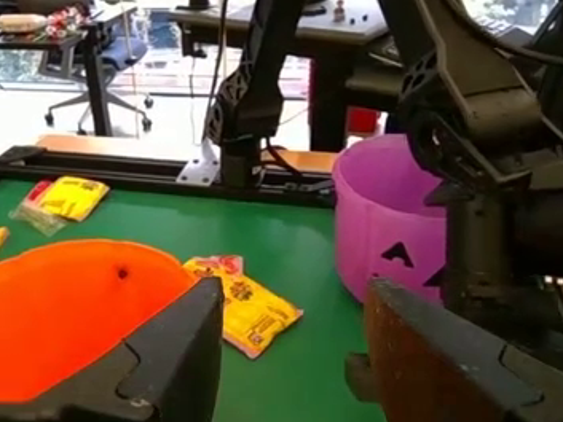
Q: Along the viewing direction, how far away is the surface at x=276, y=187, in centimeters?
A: 70.1 cm.
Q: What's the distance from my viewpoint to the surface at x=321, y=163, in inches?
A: 30.6 in, roughly.
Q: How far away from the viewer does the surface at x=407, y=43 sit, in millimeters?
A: 360 mm.
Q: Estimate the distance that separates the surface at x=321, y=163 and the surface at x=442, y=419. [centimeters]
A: 71.2 cm
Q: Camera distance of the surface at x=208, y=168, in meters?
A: Roughly 0.734 m from the viewpoint.
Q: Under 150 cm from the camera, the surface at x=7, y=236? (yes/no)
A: Yes
